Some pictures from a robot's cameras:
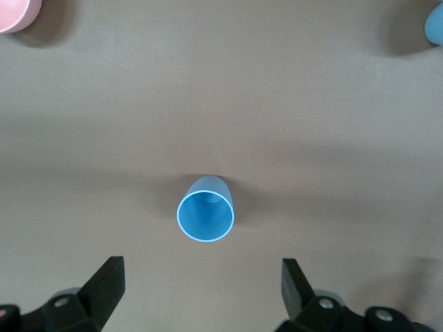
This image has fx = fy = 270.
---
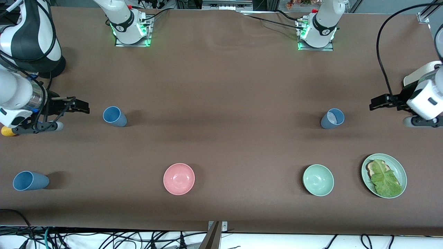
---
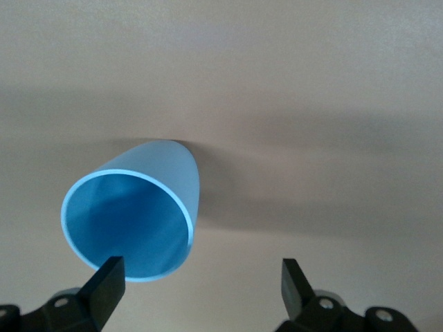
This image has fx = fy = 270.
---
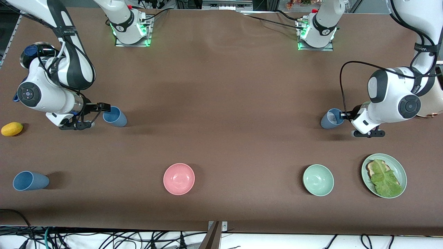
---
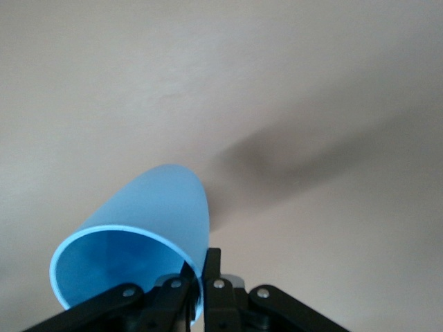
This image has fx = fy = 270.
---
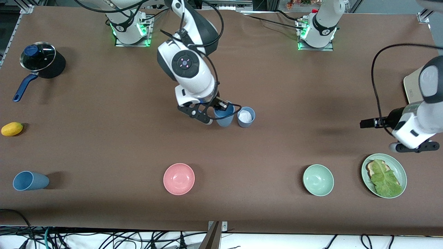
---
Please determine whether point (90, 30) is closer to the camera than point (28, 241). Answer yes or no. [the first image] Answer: yes
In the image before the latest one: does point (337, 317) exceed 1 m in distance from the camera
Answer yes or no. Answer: no
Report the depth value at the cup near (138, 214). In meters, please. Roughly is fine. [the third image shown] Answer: about 0.22 m
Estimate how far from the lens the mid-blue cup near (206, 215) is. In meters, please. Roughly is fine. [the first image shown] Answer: about 0.44 m
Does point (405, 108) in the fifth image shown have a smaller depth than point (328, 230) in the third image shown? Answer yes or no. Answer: no
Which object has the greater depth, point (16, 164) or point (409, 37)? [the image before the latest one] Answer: point (16, 164)
